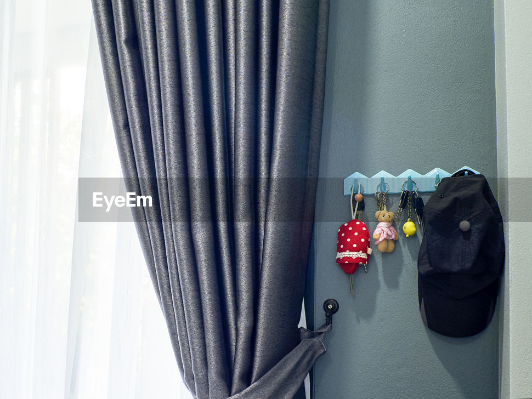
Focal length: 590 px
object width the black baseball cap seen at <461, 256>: 5.5 inches
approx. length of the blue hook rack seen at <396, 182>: 9.2 inches
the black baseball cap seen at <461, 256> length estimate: 10.6 inches
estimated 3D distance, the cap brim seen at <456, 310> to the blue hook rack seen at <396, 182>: 9.2 inches
